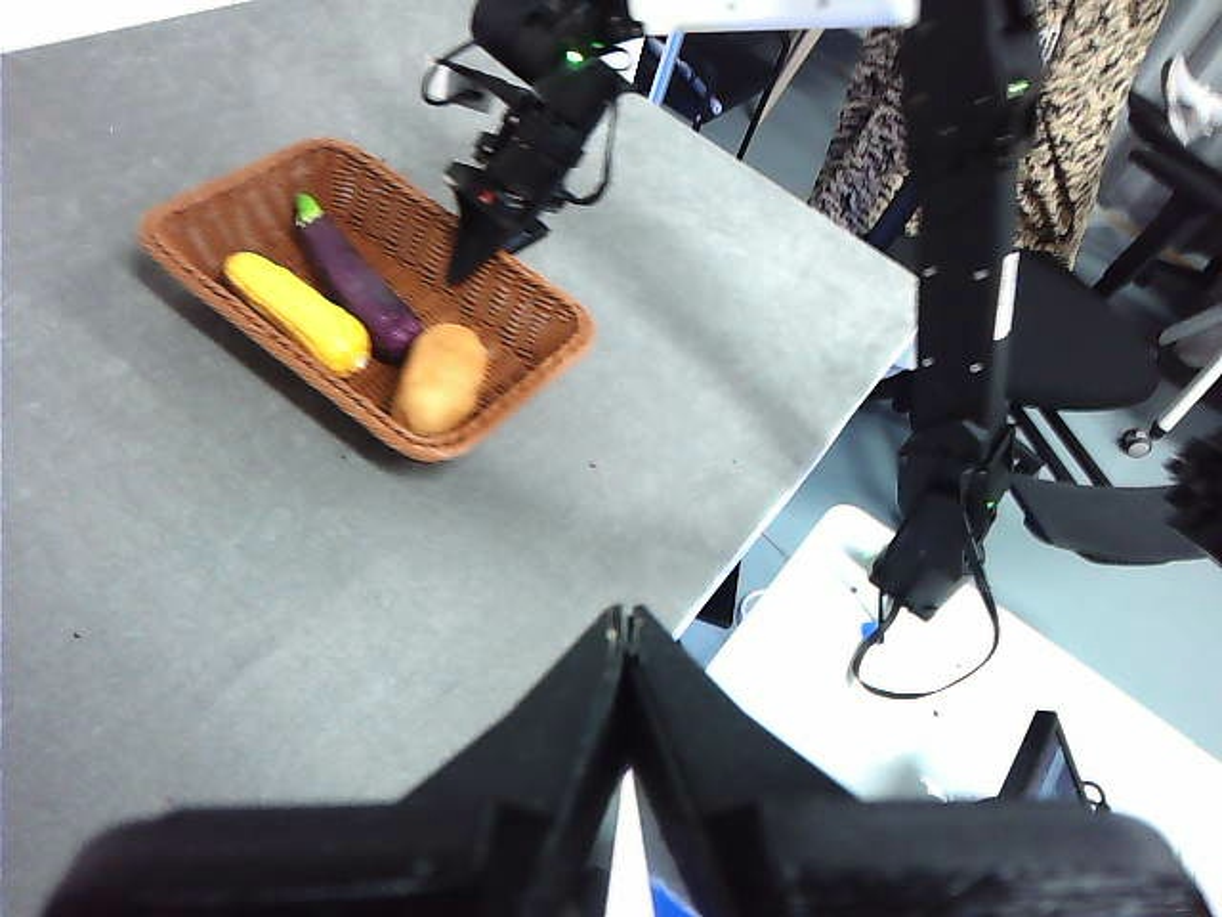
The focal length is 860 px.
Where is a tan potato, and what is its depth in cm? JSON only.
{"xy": [443, 375], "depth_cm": 61.1}
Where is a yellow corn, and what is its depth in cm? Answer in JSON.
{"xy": [298, 314], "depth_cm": 59.1}
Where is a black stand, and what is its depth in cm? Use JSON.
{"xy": [953, 285], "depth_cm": 52.9}
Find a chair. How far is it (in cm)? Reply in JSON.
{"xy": [1091, 383], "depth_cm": 152.4}
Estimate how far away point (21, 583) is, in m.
0.482
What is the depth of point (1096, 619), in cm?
178.3
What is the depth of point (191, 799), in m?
0.442
